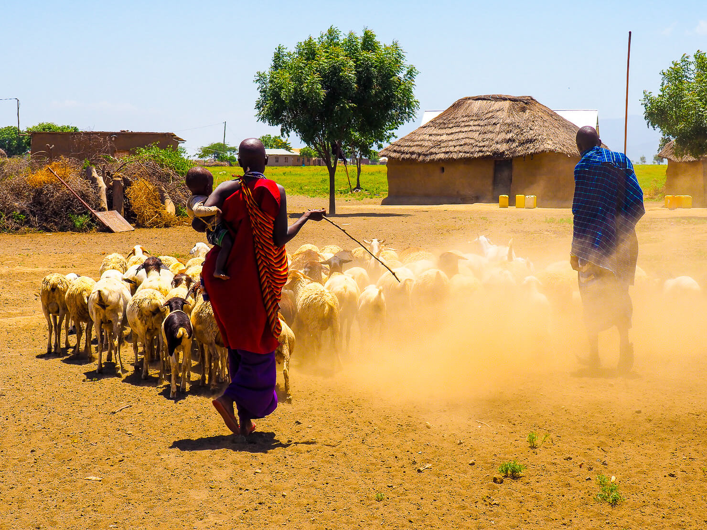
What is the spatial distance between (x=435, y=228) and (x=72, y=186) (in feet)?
36.2

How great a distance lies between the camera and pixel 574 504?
11.6 ft

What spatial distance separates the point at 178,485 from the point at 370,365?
3.02m

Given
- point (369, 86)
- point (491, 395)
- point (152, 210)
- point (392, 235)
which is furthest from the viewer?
point (369, 86)

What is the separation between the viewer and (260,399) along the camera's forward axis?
4.35 metres

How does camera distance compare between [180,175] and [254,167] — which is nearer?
[254,167]

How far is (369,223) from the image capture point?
61.4 ft

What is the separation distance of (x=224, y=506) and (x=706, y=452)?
314 centimetres

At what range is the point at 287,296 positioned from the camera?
6.67m

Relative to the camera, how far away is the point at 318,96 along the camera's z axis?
21266 millimetres

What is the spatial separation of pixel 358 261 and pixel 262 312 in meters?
5.38

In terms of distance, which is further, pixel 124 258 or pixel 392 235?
pixel 392 235

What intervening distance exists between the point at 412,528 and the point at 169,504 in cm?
144

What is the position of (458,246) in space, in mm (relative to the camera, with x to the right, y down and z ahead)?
(2260, -407, 13211)

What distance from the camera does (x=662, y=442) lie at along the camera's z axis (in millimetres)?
4250

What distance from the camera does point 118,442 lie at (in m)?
4.60

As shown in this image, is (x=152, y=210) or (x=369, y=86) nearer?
(x=152, y=210)

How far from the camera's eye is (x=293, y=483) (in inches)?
152

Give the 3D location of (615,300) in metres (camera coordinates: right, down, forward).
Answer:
(2.39, 0.32, 5.59)

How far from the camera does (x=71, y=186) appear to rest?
18594mm

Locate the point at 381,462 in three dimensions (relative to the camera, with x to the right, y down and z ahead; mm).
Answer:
(193, 1342, 4164)

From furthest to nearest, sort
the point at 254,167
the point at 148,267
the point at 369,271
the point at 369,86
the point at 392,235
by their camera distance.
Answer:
the point at 369,86 > the point at 392,235 > the point at 369,271 > the point at 148,267 > the point at 254,167

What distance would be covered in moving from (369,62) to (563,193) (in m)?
9.67
